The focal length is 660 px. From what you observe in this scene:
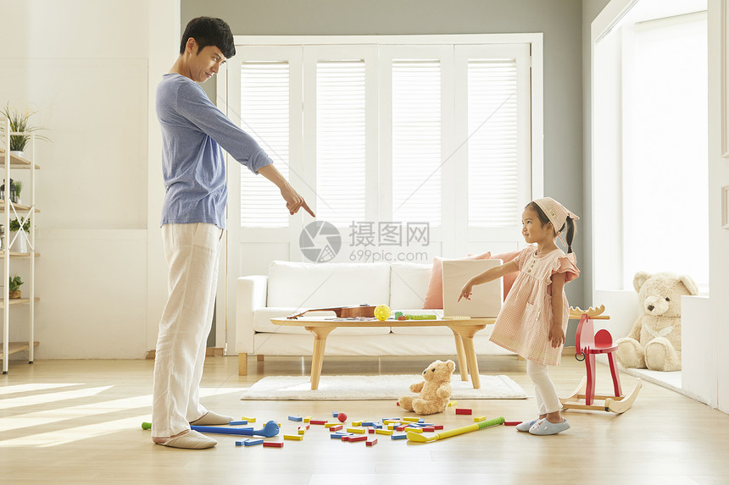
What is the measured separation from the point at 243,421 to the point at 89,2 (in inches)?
147

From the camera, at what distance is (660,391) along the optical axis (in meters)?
3.26

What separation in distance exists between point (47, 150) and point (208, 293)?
3268 mm

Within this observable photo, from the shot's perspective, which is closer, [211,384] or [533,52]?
[211,384]

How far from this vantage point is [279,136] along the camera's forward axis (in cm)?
491

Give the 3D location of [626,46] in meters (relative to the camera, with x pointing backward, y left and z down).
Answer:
(-4.58, -1.81, -1.35)

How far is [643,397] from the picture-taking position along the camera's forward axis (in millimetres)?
3105

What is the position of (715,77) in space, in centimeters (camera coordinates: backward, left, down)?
(-287, -151, -71)

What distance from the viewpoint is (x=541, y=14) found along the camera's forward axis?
491 centimetres

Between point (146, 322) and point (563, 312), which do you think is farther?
point (146, 322)

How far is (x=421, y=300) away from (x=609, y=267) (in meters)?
1.32

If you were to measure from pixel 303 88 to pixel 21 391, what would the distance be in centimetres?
276

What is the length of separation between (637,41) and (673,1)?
1.50ft

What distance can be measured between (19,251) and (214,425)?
8.69 feet

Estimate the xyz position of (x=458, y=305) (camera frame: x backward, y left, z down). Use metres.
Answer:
(-3.33, -0.47, 0.32)

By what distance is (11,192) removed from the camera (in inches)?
170

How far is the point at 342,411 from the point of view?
2.81 m

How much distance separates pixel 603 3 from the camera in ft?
14.6

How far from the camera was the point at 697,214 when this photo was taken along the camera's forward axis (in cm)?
441

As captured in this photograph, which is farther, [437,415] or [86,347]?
[86,347]

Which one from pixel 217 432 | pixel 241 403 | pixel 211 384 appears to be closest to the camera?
pixel 217 432

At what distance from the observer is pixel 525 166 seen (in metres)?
4.87

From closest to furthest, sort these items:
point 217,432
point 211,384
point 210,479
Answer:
point 210,479 < point 217,432 < point 211,384
